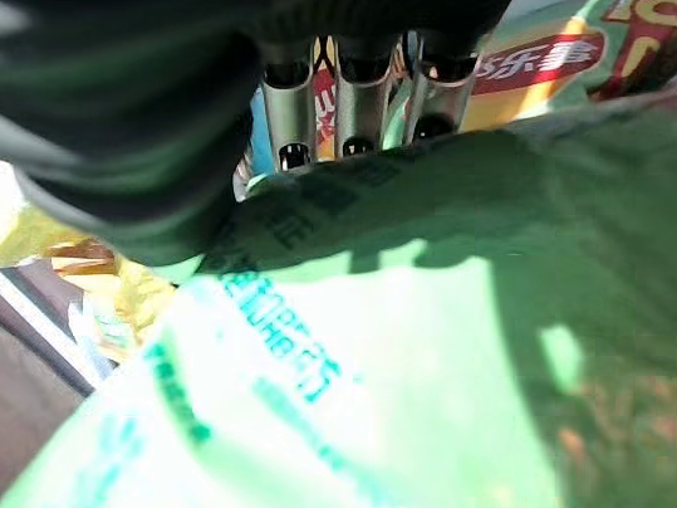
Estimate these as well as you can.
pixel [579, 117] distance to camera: 3.8 in
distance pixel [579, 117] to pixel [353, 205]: 2.2 in
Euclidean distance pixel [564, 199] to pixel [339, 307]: 1.8 in
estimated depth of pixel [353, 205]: 3.3 in
